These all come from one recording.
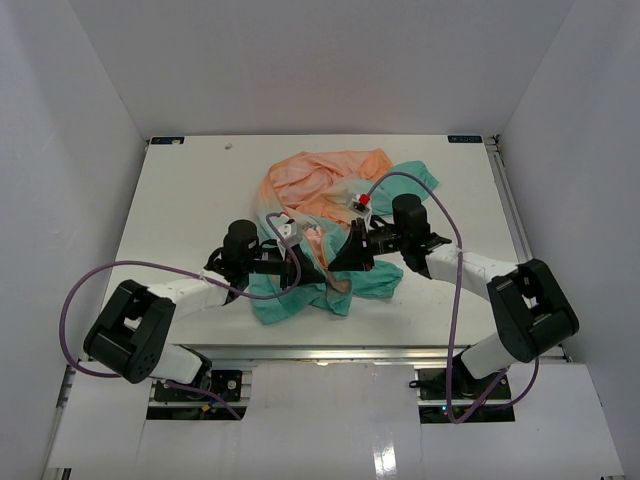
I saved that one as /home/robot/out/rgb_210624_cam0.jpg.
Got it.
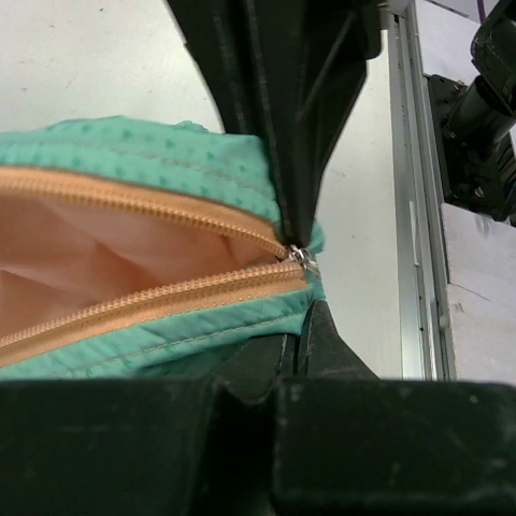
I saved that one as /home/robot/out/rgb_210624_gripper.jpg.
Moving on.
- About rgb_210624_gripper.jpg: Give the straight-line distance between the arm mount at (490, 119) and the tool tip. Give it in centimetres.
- 36.4 cm.
